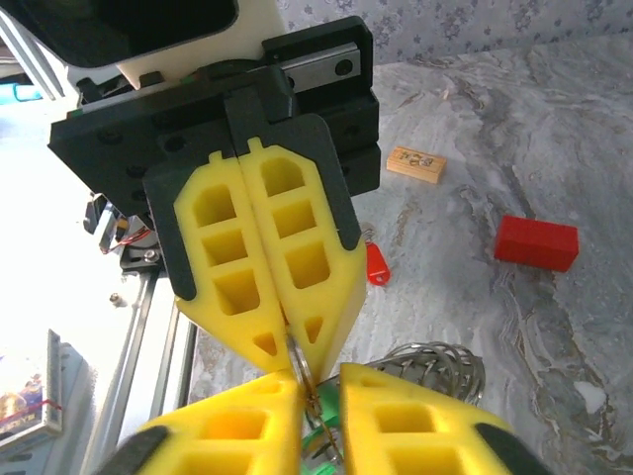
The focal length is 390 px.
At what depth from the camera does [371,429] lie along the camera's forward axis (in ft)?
0.21

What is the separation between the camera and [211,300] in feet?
0.31

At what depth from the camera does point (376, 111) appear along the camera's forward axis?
0.14 metres

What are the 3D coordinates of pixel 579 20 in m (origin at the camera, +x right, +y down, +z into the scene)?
(0.429, -0.358, 0.629)

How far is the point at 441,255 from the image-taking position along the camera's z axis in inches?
14.14

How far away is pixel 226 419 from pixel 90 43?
8.6cm

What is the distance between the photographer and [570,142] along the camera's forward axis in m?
0.45

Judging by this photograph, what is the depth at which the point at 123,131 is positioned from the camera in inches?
4.44

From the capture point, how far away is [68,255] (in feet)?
1.34

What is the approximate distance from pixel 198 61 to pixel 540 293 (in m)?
0.32

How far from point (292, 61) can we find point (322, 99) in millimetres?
17

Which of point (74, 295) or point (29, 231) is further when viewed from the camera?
point (29, 231)

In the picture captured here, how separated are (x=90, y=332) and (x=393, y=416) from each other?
35.1 centimetres

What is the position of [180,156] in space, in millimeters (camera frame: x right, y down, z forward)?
(-39, -23, 110)

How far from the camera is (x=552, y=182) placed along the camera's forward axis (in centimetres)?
40.6

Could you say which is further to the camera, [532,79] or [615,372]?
[532,79]

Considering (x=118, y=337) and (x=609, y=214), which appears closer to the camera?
(x=118, y=337)

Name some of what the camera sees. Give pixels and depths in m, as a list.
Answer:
- green key (329, 400): 0.097 m
- red key (376, 263): 0.349 m
